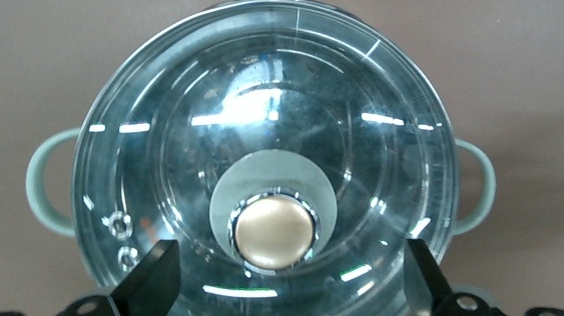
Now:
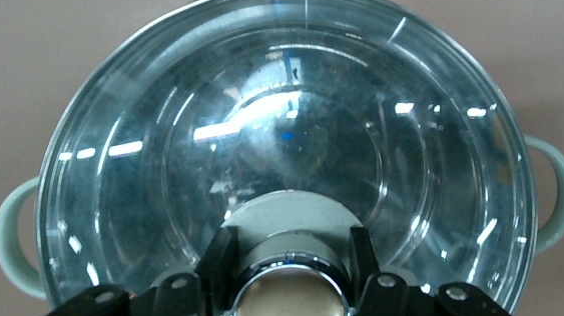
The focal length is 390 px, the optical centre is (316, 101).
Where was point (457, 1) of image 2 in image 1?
[423, 30]
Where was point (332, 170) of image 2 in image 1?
[308, 153]
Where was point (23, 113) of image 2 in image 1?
[37, 82]
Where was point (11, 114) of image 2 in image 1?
[26, 82]
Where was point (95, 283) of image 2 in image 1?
[108, 225]
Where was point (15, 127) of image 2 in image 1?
[28, 94]
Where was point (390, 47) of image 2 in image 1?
[363, 62]
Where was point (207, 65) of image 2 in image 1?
[221, 60]
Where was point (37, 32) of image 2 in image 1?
[60, 13]
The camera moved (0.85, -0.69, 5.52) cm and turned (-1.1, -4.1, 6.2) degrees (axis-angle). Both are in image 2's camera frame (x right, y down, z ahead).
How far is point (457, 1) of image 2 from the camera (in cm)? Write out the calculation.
Same point in image 1: (423, 30)
Lens distortion: small
Without the rotation = (423, 30) rotated by (1.1, 4.1, -6.2) degrees = (445, 8)
Shift in x = 445 − 457 = -12 px
Pixels from centre = 445 − 316 = 129 px
Depth = (focal length × move right − pixels from centre × move ahead) ÷ shift = (390 × 0.85 − 129 × 5.52) ÷ (-12) = (331.5 − 712.08) ÷ (-12) = -380.58 ÷ (-12) = 31.7 cm
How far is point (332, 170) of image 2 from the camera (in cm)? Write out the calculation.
Same point in image 1: (308, 153)
Lens distortion: small
Without the rotation = (308, 153) rotated by (1.1, 4.1, -6.2) degrees = (341, 145)
Shift in y = 145 − 170 = -25 px
Pixels from centre = 145 − 101 = 44 px
Depth = (focal length × move down − pixels from centre × move ahead) ÷ shift = (390 × (-0.69) − 44 × 5.52) ÷ (-25) = (-269.1 − 242.88) ÷ (-25) = -511.98 ÷ (-25) = 20.5 cm
